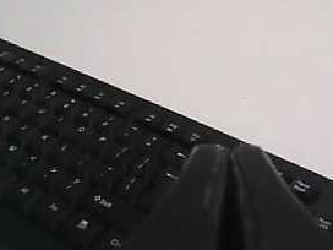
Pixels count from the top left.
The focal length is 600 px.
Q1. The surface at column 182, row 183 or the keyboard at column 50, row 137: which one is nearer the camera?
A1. the surface at column 182, row 183

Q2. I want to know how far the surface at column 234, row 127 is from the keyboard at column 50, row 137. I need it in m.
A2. 0.133m

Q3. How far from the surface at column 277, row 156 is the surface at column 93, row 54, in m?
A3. 0.201m

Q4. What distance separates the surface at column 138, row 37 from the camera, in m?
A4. 0.565m

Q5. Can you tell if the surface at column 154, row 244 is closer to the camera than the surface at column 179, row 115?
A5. yes

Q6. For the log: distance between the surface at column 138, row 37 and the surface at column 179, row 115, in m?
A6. 0.162m

